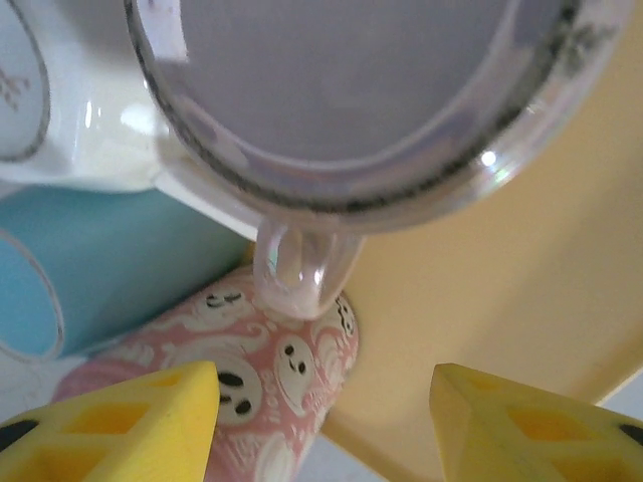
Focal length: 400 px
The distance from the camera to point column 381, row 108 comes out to 6 cm.
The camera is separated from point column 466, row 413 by 7 cm.
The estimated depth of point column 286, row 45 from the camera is 6 cm.
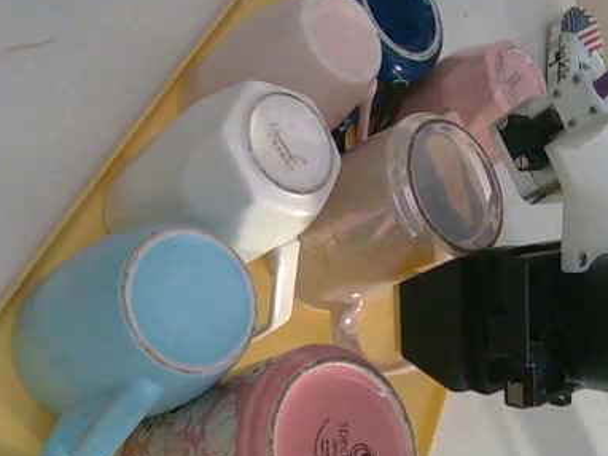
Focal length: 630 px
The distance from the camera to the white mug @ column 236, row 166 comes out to 26 cm.
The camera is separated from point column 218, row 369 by 23 cm.
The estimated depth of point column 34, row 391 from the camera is 27 cm.
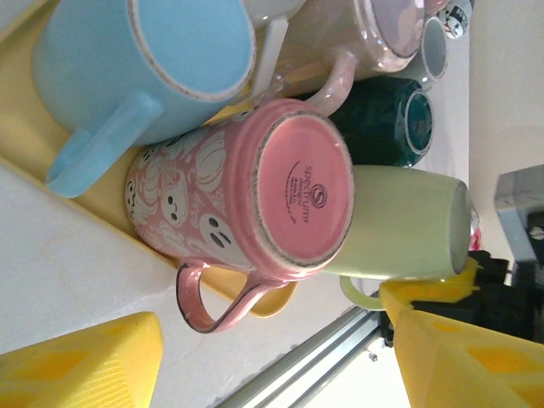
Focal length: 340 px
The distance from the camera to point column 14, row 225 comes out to 18 cm.
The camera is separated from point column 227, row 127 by 14 cm.
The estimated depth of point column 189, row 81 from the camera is 13 cm.
